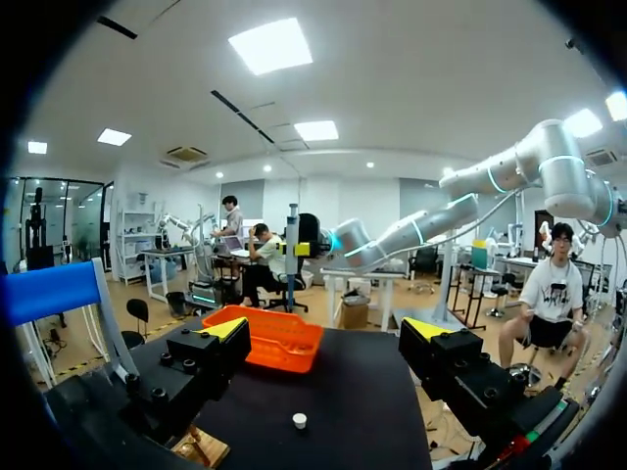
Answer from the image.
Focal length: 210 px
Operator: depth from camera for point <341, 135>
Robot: roughly 306 cm
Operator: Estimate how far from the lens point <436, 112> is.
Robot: roughly 194 cm
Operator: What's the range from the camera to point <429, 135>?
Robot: roughly 264 cm
